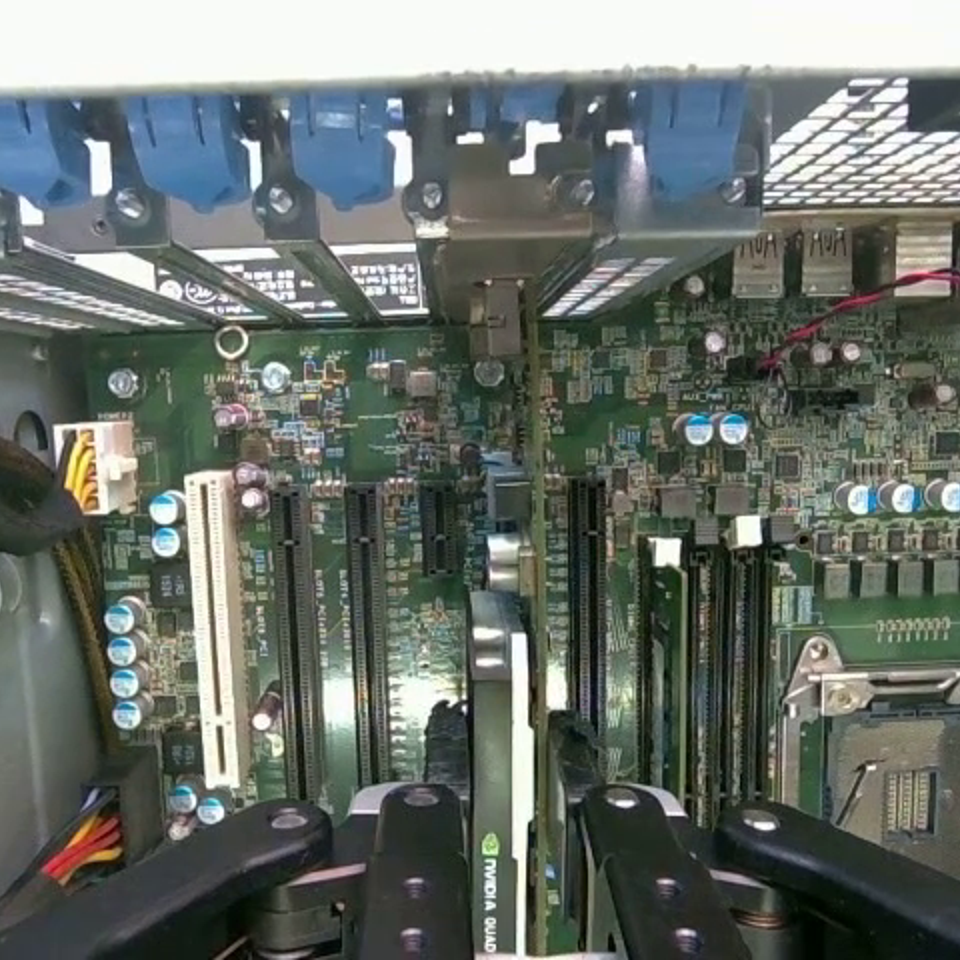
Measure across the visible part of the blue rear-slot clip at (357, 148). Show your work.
True size ≈ 1.2 cm
Opposite edges: (293, 153), (393, 146)
Apparent size = √((393 - 293)² + (153 - 146)²) = 100 px
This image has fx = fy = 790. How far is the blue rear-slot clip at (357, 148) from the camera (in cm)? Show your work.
Depth = focal length × true size / apparent size = 790 × 1.2 / 100 = 9.5 cm
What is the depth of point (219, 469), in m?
0.217
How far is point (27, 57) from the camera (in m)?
0.066
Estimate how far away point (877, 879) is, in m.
0.084
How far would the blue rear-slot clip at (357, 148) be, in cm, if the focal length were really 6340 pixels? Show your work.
Depth = focal length × true size / apparent size = 6340 × 1.2 / 100 = 76.1 cm
